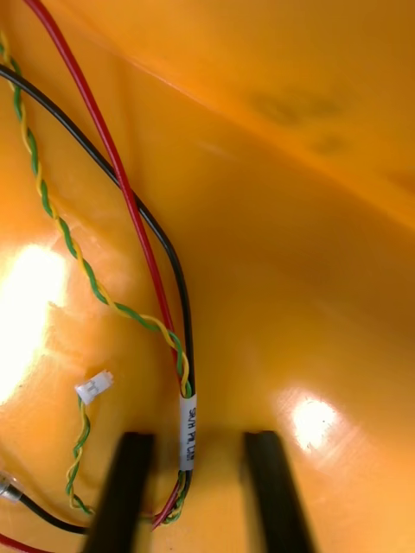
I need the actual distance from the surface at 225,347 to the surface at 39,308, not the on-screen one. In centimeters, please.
4.9
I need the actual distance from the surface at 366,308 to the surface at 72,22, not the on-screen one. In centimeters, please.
9.2
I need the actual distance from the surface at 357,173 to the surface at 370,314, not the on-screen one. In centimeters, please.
4.1
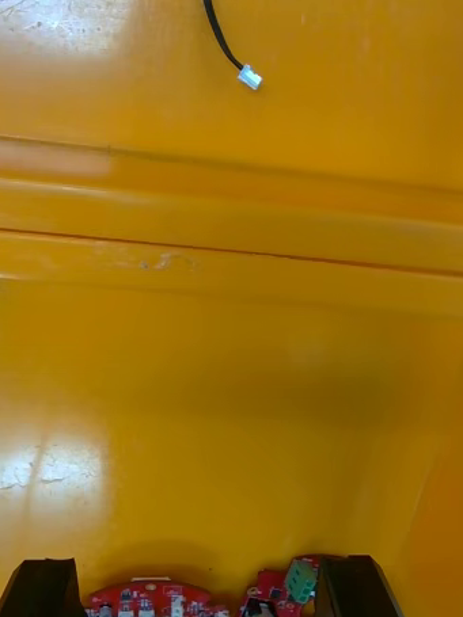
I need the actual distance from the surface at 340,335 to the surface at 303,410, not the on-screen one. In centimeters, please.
4.2
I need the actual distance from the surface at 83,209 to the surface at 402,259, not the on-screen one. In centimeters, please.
9.9
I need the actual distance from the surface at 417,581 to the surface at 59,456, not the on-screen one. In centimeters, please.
20.6
